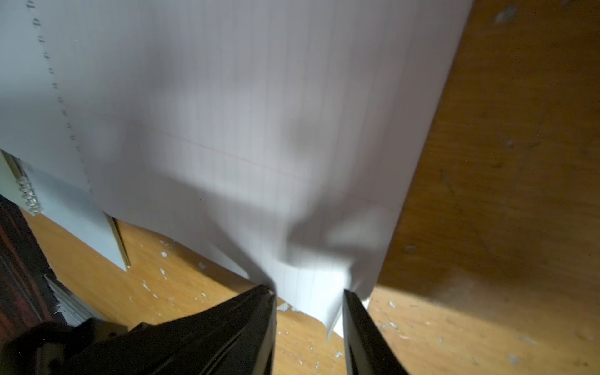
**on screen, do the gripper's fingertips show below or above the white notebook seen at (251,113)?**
The gripper's fingertips appear below the white notebook seen at (251,113) in the frame.

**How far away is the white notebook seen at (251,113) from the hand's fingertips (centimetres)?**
It's 8.1 cm.

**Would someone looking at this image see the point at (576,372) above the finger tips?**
No.

